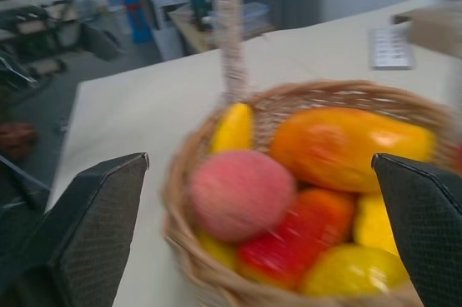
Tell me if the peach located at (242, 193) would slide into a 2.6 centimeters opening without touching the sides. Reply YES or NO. NO.
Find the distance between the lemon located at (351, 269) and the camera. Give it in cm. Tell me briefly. Looks like 17 centimeters.
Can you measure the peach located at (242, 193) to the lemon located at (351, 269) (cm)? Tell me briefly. I get 7 centimeters.
